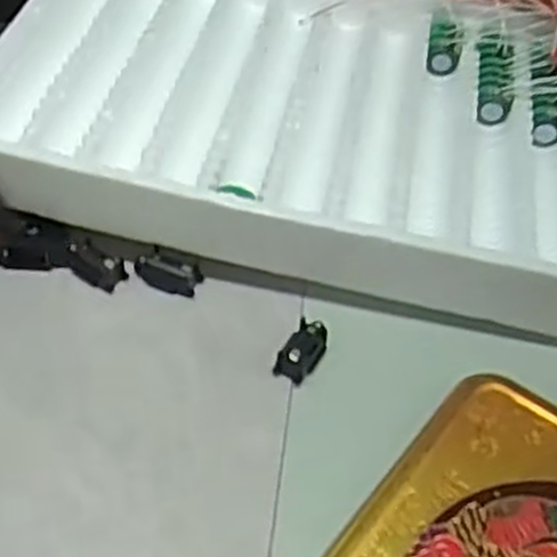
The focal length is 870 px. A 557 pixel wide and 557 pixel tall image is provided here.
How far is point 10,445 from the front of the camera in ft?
1.26

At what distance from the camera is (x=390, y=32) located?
554 mm

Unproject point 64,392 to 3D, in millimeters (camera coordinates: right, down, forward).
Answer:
(-99, 52, 404)

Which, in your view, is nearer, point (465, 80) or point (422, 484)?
point (422, 484)

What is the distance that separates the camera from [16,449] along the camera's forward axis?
1.256 ft

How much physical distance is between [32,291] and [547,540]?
0.869ft

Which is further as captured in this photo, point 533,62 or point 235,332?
point 533,62

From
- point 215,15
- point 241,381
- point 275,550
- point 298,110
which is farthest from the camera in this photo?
point 215,15

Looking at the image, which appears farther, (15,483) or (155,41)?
(155,41)

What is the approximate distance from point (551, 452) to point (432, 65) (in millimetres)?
267

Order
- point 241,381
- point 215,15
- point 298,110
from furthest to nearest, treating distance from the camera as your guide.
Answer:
point 215,15 > point 298,110 > point 241,381

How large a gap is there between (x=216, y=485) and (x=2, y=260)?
166mm

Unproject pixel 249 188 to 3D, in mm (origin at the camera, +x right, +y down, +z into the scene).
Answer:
(-15, -46, 446)

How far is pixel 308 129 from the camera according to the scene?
48.2 cm

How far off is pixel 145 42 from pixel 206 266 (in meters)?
0.15

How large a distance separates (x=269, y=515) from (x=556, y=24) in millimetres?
346

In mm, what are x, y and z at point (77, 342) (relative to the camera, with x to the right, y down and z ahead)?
(-98, 31, 424)

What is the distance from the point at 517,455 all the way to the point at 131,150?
24.0 centimetres

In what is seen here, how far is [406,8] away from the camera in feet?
1.84

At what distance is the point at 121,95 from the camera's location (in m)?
0.48

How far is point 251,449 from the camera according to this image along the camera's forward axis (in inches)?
15.48

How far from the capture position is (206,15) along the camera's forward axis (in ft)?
1.78

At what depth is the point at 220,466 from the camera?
388 millimetres
